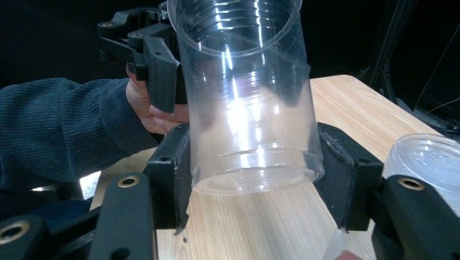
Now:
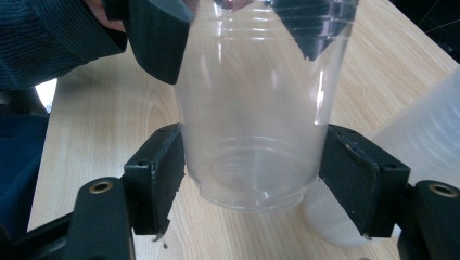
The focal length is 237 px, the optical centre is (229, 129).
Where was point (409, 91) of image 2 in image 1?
hidden
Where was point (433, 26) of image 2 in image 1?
[436, 105]
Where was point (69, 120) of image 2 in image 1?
hidden
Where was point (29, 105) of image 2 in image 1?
[71, 193]
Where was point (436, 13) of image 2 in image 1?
[435, 94]
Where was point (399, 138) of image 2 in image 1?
hidden
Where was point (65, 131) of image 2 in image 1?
hidden
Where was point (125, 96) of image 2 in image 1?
hidden
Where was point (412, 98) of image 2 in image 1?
hidden
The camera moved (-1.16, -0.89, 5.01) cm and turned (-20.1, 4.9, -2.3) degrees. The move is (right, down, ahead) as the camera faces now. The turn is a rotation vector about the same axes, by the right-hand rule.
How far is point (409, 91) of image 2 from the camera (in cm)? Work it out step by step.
Same point in image 1: hidden, so can't triangulate
Depth: about 33.9 cm
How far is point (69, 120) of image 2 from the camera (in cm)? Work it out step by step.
Same point in image 1: hidden, so can't triangulate
Depth: about 28.4 cm
